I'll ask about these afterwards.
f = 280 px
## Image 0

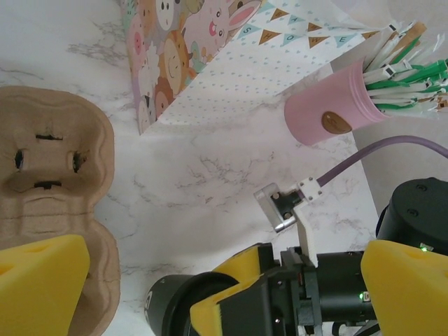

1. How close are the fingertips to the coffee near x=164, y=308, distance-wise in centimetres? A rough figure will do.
I'd put it at 18 cm.
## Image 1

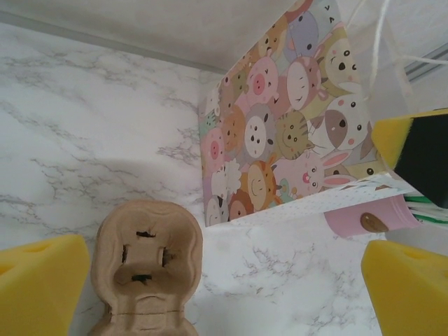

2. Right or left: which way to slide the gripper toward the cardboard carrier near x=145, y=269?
Left, as far as I can tell.
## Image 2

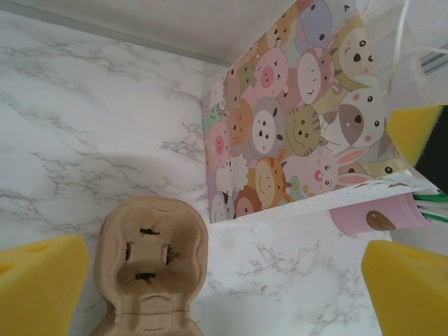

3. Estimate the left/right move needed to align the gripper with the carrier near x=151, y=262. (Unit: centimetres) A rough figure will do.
Something like 8 cm to the left.
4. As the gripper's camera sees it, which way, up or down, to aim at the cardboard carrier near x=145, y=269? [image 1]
It's down.
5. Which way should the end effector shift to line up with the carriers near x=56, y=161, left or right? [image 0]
My answer: left.
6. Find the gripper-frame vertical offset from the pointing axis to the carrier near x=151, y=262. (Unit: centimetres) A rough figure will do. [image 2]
Go 17 cm down.
